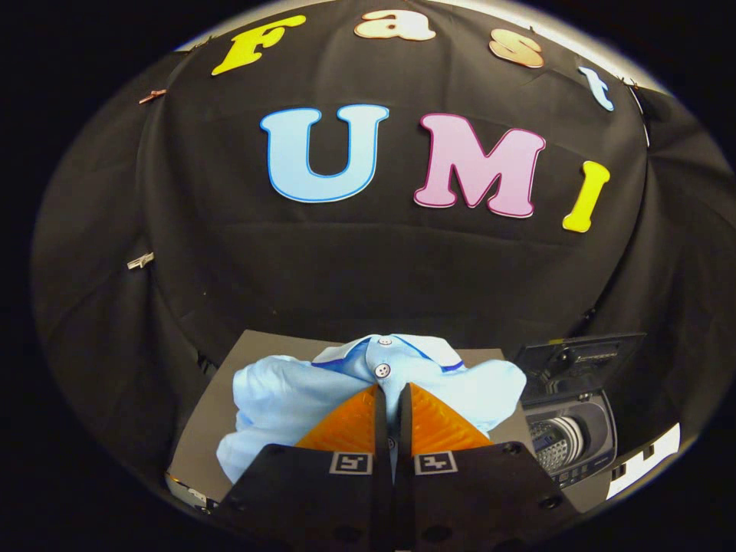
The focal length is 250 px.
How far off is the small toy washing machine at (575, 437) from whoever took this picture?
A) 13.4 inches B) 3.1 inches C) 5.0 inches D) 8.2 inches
A
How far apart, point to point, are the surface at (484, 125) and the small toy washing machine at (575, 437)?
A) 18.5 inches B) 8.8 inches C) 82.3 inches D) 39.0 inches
D
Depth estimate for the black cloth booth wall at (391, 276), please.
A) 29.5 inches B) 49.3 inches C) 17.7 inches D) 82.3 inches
A
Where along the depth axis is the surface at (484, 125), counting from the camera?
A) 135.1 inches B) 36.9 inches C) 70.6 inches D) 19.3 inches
D
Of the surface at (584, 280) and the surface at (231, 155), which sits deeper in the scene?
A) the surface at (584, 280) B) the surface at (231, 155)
A
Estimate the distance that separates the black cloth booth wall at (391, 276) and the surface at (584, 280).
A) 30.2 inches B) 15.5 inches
A
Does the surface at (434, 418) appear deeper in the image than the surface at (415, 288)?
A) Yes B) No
B
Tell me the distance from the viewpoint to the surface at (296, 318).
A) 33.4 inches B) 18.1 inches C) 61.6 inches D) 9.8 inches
A
